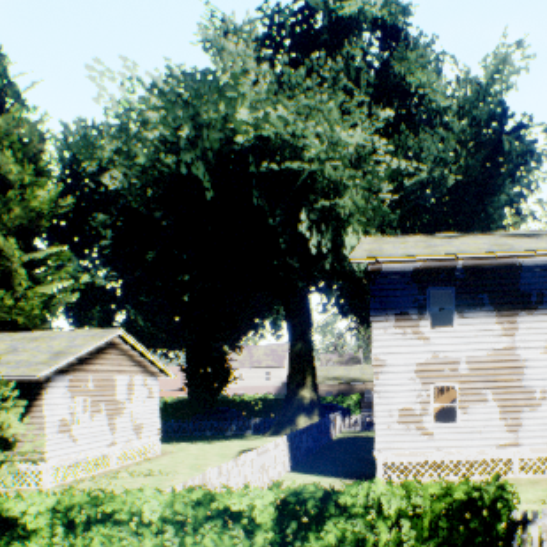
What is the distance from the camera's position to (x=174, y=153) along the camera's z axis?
35.5 metres

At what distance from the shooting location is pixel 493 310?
19.6 m

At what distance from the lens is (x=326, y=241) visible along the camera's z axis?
3232 cm

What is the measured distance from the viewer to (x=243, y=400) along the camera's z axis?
60.7 meters

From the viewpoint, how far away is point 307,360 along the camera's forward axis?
1590 inches

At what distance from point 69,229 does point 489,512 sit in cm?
3322

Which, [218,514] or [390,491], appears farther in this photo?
[218,514]

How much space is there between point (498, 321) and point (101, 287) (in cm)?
5767

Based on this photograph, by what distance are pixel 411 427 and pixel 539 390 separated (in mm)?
4831

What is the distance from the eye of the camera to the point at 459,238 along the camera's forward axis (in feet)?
77.8

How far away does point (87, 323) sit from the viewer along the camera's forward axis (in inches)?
2751

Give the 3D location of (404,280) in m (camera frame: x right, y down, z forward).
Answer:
(4.84, 0.29, 20.54)

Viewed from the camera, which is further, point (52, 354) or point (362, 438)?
point (362, 438)

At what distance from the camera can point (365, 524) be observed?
9656 mm

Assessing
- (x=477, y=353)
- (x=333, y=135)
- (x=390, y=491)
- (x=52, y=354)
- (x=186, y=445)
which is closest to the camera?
(x=390, y=491)

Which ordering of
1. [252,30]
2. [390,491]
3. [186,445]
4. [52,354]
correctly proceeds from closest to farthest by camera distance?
[390,491] → [52,354] → [186,445] → [252,30]

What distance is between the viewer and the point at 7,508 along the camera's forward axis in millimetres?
11314

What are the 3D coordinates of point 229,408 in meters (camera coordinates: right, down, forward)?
(-4.14, 13.45, 56.40)

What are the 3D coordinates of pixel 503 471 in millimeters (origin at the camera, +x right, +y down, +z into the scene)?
(8919, 7663, 19948)

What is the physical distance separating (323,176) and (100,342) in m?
14.0

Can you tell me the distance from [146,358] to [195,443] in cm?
907

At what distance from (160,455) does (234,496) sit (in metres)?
23.7

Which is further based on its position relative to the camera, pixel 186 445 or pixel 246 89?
pixel 186 445
